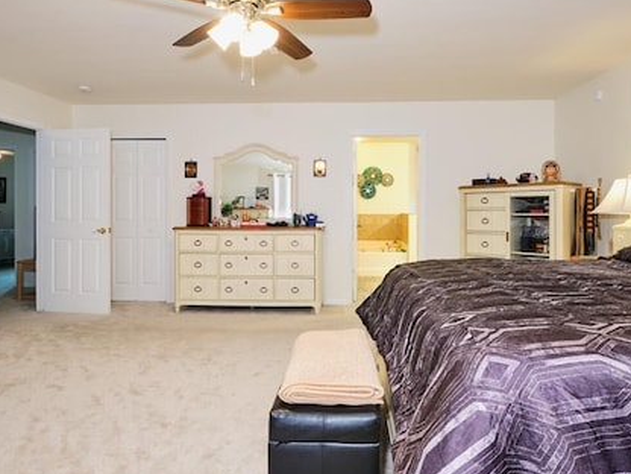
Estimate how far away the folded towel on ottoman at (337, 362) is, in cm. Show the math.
Opposite edges: (277, 391), (385, 391)
True span ≈ 39.9 cm
Span in the image = 385 - 277 = 108 px
Focal length ≈ 440 px
Depth = focal length × true span / span in the image = 440 × 39.9 / 108 = 162.6 cm
